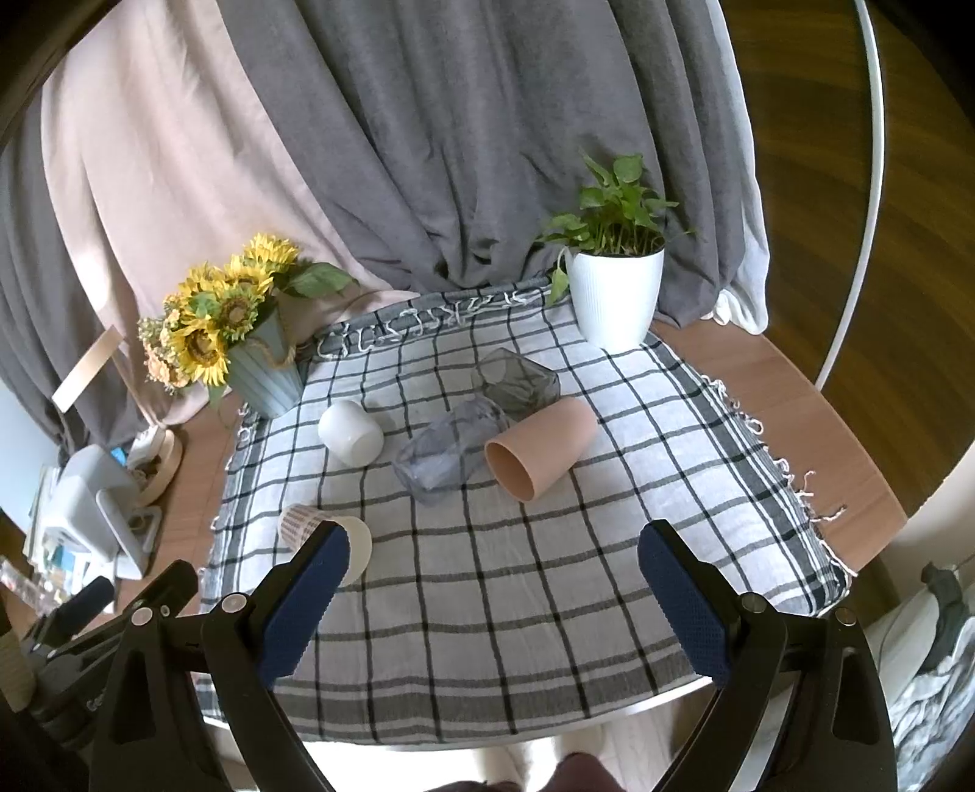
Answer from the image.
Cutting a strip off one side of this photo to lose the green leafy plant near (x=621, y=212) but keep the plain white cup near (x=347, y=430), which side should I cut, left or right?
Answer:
right
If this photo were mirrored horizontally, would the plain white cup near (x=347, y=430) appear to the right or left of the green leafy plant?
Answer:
right
